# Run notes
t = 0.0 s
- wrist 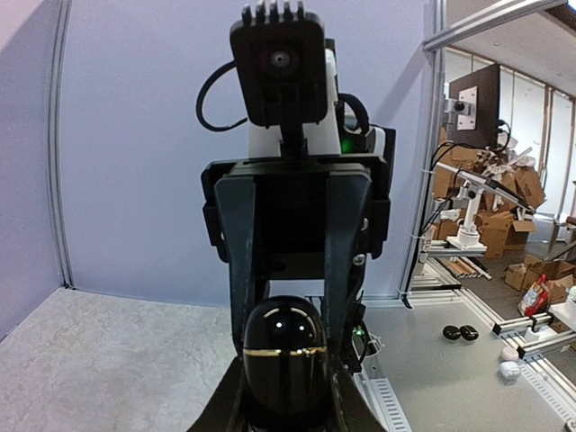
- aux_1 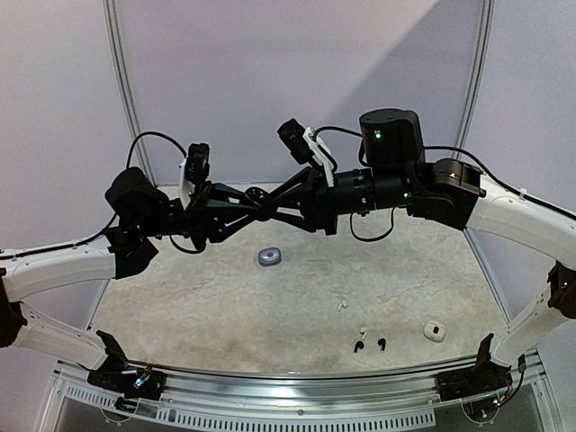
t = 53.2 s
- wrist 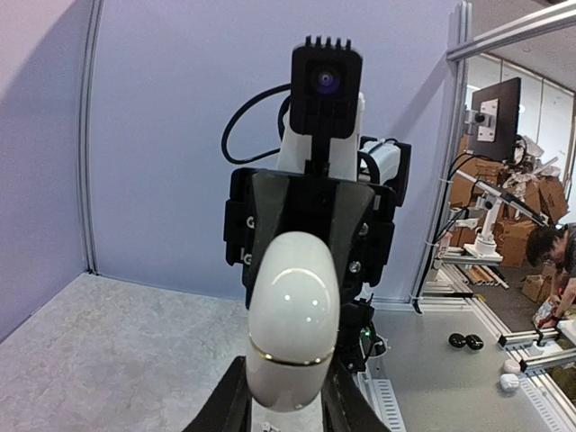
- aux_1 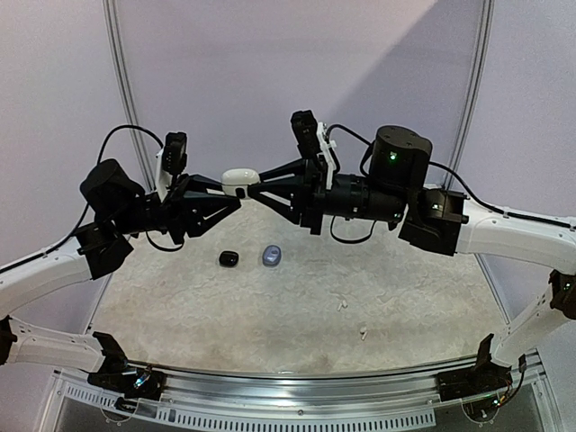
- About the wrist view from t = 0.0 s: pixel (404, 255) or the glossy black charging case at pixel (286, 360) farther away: pixel (404, 255)
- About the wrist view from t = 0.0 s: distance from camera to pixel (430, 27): 66 cm
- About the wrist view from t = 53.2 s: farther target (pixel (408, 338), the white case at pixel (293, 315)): pixel (408, 338)
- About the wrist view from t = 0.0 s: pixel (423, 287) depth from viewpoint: 92 cm
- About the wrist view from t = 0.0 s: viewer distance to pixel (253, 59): 11 cm
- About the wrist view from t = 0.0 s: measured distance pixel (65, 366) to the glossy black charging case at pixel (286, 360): 64 cm
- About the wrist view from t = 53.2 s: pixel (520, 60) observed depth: 318 cm
